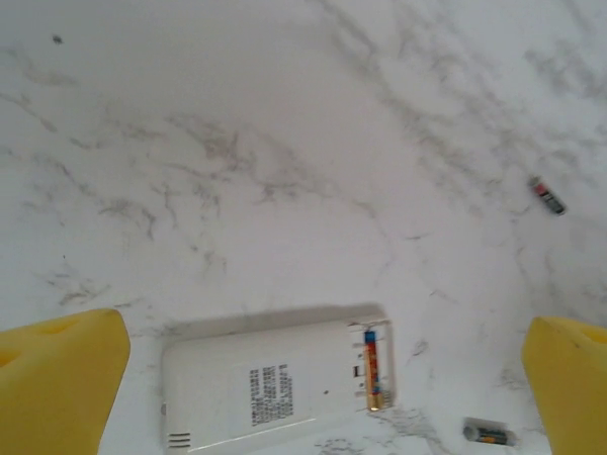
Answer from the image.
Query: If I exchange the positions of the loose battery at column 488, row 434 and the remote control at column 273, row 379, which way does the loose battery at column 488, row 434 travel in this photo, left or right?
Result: left
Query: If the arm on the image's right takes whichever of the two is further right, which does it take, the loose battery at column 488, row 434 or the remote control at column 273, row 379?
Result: the loose battery
